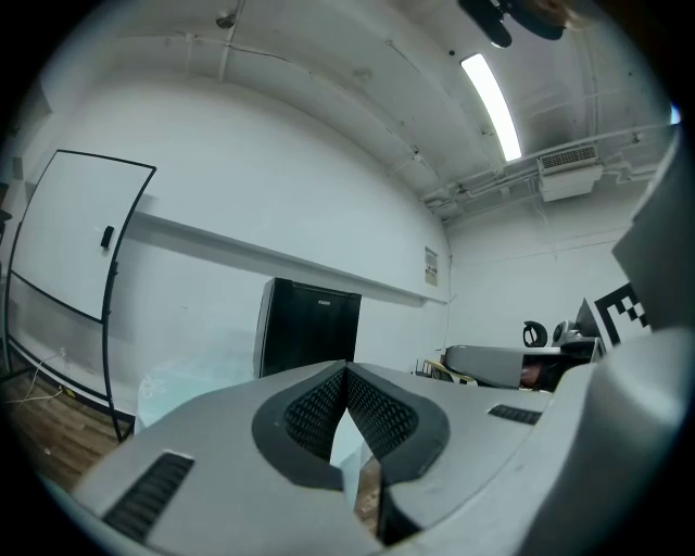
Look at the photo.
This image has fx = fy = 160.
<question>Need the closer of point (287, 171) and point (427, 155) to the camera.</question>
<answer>Point (287, 171)</answer>
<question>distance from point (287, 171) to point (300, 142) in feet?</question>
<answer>Roughly 1.3 ft</answer>
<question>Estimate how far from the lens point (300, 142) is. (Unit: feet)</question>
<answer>Roughly 4.1 ft</answer>
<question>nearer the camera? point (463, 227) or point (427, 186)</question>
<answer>Point (427, 186)</answer>
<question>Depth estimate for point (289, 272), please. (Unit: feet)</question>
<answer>Roughly 4.1 ft</answer>
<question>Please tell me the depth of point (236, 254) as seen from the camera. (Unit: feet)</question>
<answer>Roughly 3.4 ft</answer>
